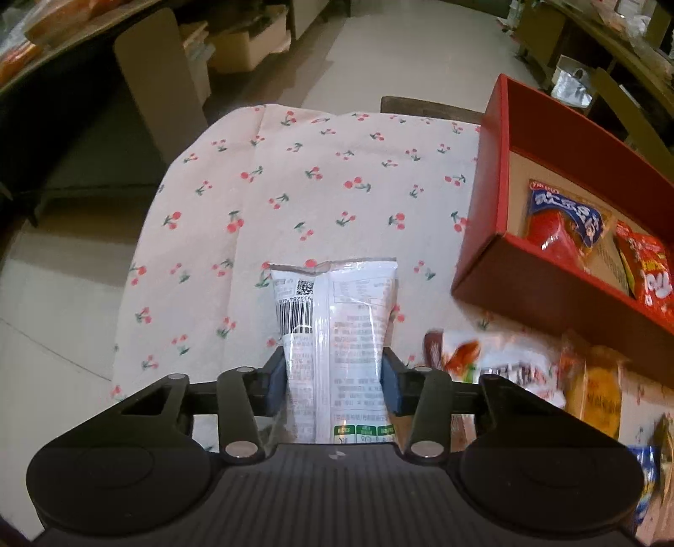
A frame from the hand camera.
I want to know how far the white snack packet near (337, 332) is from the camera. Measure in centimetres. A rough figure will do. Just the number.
14
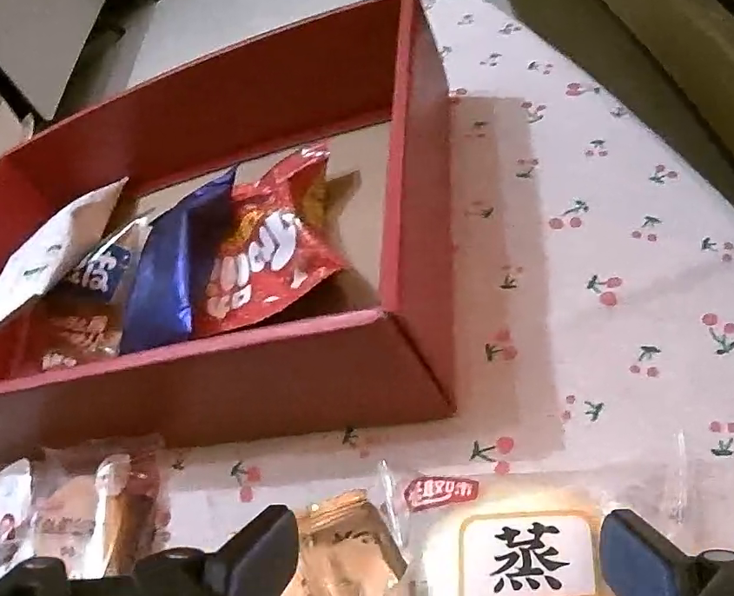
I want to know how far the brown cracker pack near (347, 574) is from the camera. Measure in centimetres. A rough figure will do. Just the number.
19
